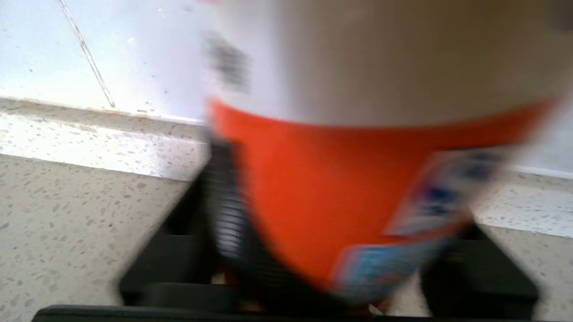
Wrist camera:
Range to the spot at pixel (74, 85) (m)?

Approximately 0.176m.

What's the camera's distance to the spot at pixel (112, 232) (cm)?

It's 17.5cm away.

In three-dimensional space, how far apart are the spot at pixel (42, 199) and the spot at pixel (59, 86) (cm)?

Somewhere around 7.4cm.

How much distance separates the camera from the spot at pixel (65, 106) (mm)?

That's 186mm.

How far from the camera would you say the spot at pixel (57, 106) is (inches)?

The camera is 7.3in from the spot at pixel (57, 106).

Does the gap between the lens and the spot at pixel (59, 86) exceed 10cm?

yes

